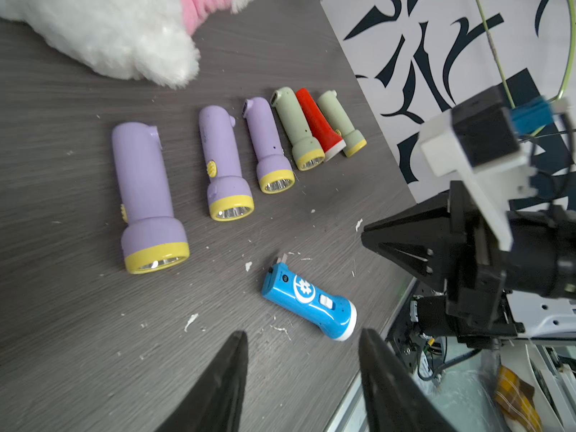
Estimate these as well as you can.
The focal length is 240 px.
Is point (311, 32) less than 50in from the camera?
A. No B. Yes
B.

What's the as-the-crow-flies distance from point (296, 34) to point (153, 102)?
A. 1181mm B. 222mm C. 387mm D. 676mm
C.

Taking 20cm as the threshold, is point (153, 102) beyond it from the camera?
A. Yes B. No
A.

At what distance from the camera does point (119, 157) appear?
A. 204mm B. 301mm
A.

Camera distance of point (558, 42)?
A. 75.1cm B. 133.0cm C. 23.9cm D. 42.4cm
D.

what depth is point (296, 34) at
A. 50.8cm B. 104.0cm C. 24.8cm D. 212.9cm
A.

